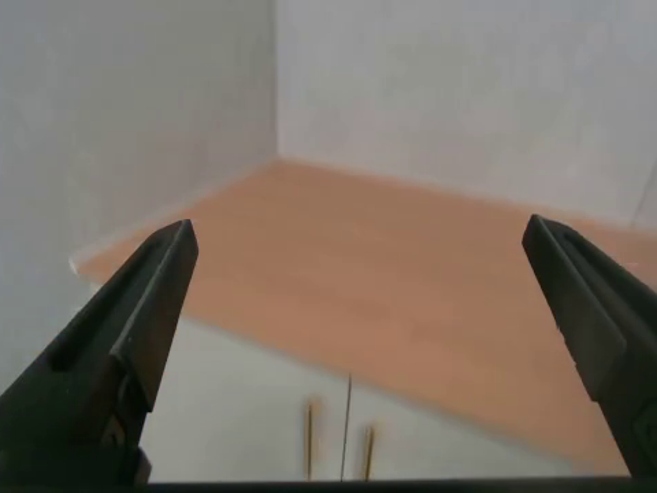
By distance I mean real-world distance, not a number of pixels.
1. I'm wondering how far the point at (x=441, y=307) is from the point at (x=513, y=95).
It comes to 48.5 centimeters.
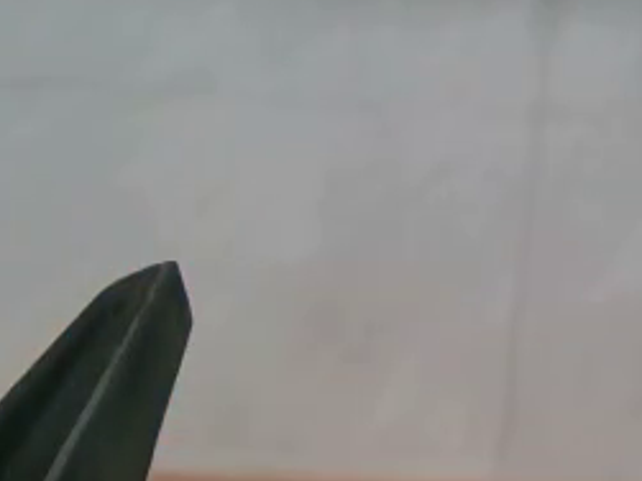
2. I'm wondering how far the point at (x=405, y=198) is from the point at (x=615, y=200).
It comes to 20.1 centimeters.
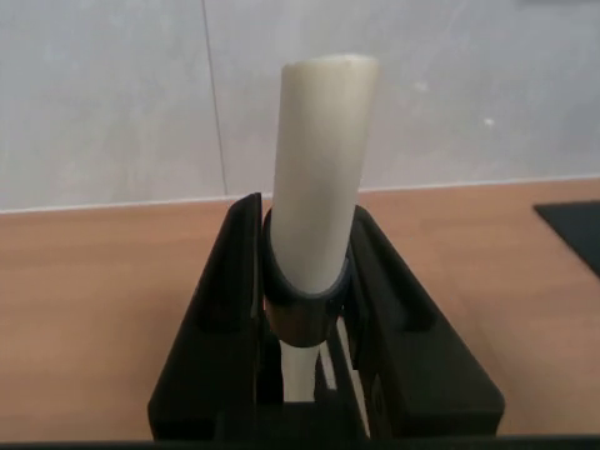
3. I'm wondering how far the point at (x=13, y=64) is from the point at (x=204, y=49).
It comes to 27.2 centimeters.
